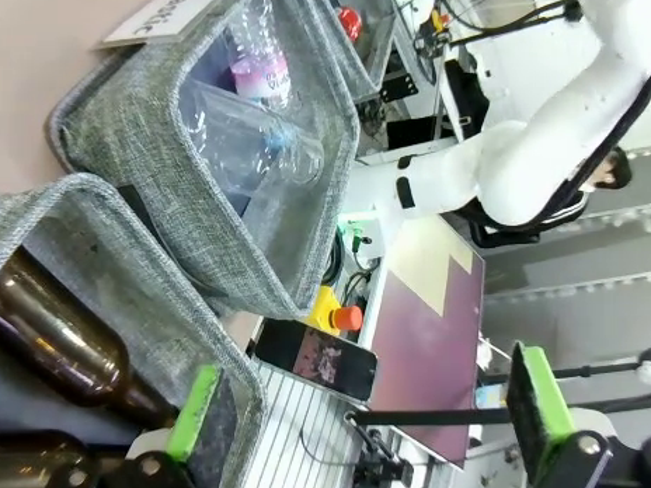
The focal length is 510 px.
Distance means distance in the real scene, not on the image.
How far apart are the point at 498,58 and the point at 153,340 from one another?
9.444ft

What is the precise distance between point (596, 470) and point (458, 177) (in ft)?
2.646

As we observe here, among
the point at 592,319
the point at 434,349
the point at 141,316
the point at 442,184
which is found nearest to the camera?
the point at 141,316

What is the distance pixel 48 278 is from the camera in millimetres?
253

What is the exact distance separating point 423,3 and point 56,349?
1.799 meters

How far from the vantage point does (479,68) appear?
2272 mm

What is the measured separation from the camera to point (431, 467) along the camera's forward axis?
956 mm

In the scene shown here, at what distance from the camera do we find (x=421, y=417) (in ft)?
2.224

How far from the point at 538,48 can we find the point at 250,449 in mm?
2922

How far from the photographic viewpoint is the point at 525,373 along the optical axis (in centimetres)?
12.7

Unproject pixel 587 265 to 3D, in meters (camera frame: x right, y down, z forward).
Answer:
(1.566, 0.135, 2.768)

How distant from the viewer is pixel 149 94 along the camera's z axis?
0.903 ft

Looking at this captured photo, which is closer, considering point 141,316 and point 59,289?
point 59,289

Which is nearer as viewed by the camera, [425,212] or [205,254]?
[205,254]

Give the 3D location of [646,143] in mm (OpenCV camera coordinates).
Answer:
(2183, -656, 2925)

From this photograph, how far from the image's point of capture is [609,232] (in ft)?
9.263

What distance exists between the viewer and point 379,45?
719 millimetres

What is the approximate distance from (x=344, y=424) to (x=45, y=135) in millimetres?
763

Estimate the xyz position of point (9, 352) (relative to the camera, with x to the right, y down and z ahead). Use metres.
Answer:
(-0.174, 0.062, 0.239)

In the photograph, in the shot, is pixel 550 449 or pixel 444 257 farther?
pixel 444 257

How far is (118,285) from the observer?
1.036 ft

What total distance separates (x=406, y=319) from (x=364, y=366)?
380mm

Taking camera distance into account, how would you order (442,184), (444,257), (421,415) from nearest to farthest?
(421,415)
(442,184)
(444,257)
